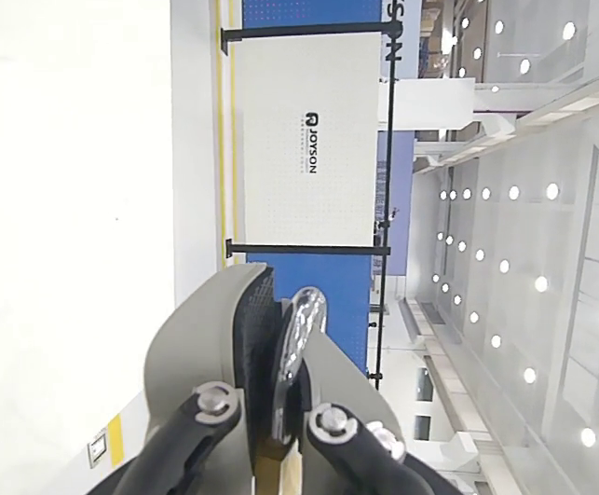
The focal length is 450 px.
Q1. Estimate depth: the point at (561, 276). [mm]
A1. 8325 mm

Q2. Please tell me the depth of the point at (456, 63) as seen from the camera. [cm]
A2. 1029.3 cm

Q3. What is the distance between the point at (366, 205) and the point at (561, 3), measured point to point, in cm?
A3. 770.9 cm

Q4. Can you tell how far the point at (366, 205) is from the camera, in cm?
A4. 310.2 cm

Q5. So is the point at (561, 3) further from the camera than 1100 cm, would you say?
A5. no

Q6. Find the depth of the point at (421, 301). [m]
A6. 11.077 m

